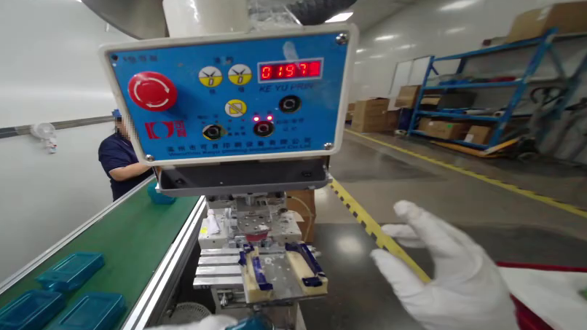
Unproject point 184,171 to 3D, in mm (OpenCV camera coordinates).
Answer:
(-145, 10, 278)

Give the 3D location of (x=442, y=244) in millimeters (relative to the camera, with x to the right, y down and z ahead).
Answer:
(111, 83, 204)

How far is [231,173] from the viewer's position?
0.970 ft

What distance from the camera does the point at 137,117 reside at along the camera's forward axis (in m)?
0.191

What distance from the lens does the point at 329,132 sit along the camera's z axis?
0.246m

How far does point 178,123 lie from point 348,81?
16.2cm

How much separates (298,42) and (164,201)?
956 mm

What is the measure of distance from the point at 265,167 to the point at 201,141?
0.348 feet

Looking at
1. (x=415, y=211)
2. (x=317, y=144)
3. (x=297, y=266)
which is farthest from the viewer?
(x=297, y=266)

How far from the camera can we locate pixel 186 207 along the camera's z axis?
2.902 feet

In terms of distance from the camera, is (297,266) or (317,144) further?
(297,266)

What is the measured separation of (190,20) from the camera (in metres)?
0.226

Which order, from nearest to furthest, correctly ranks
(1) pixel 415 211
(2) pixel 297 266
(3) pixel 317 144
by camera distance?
(1) pixel 415 211
(3) pixel 317 144
(2) pixel 297 266

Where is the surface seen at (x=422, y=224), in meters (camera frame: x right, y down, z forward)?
(0.100, 0.065, 0.209)

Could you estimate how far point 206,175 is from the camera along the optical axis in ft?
0.947

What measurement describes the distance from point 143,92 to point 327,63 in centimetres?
15.7

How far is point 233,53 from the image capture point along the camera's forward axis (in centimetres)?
19.1

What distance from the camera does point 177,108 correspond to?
7.80 inches

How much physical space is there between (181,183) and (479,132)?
5.980m

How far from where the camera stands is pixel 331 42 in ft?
0.680

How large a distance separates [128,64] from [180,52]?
0.150 feet

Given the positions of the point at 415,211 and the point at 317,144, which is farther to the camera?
the point at 317,144
